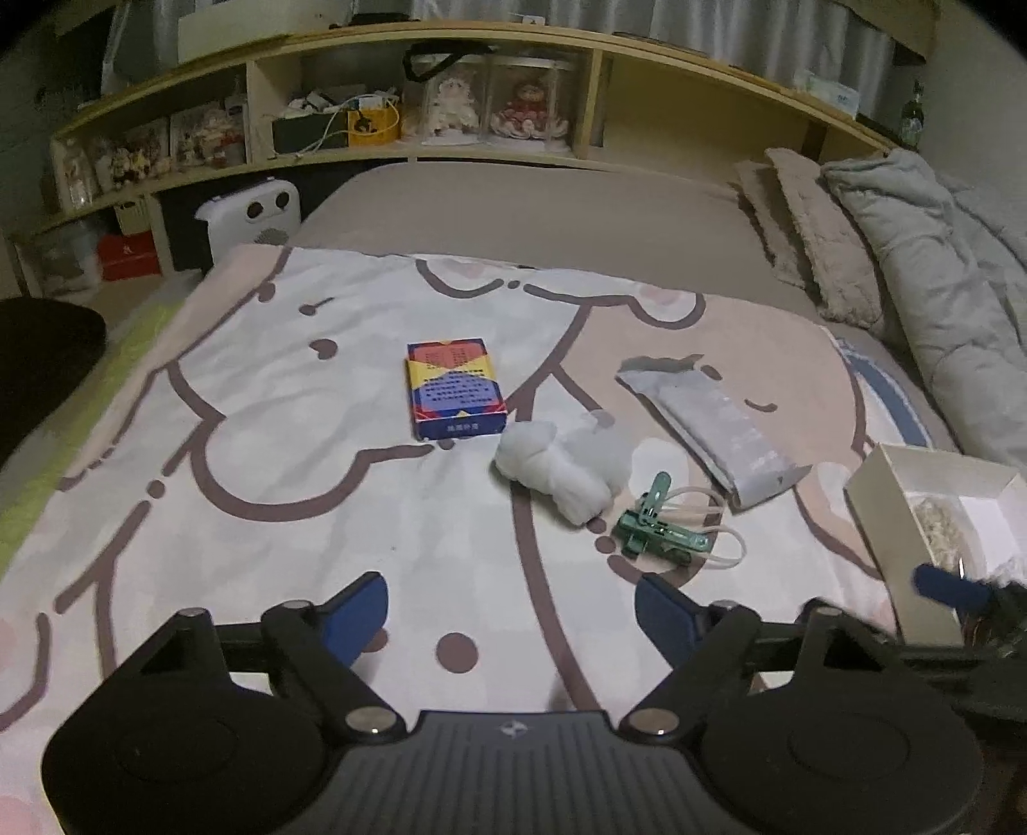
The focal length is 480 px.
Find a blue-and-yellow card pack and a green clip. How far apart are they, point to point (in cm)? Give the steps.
Blue-and-yellow card pack: pixel (452, 389), depth ≈ 31.8 cm
Green clip: pixel (648, 521), depth ≈ 25.5 cm
Gap in the image plane ≈ 14.1 cm
Depth gap = 31.8 - 25.5 = 6.3 cm
Total distance = √(gap in the image plane² + depth gap²) = √(14.1² + 6.3²) = 15.4 cm
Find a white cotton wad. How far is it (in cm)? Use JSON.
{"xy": [555, 466], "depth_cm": 26.2}
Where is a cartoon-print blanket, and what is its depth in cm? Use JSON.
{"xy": [269, 412], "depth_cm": 29.6}
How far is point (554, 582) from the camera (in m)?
0.247
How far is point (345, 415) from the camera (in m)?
0.307
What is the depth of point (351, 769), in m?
0.049
